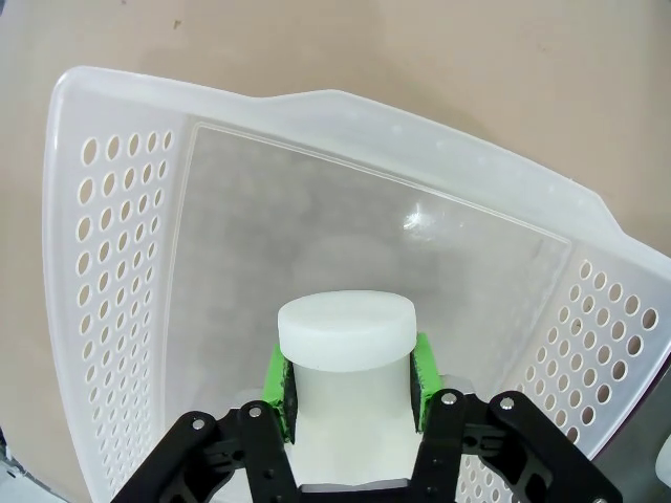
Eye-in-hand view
**Give me the range from the camera to point (567, 456). In centimeters, please.**
The depth of point (567, 456) is 7.3 cm.

**Report the depth value at point (181, 174). In centimeters, please.**
The camera's distance to point (181, 174) comes out to 15.2 cm.

**I'd like the distance from the camera to point (235, 134). In centimeters, please.**
Point (235, 134) appears at a camera distance of 14.6 cm.

**Distance of point (110, 344) from the lens (centimeters)?**
In this image, the depth of point (110, 344) is roughly 14.2 cm.

**distance from camera to point (434, 183) (centimeters)?**
The range from the camera to point (434, 183) is 15.0 cm.

